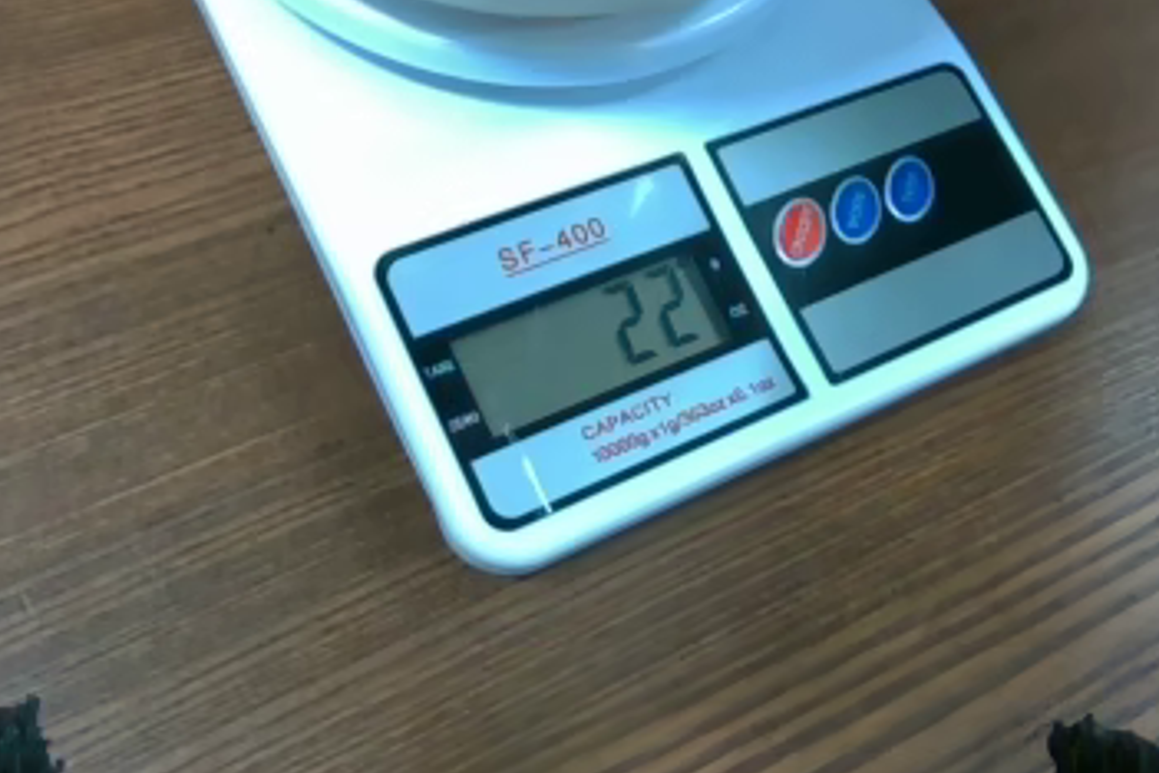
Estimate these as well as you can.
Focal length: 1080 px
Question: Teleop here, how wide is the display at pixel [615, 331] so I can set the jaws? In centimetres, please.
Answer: 1.9

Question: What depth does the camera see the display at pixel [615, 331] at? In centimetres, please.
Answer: 20.3

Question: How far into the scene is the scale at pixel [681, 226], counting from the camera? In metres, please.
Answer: 0.213

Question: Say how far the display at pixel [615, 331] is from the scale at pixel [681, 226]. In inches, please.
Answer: 1.1

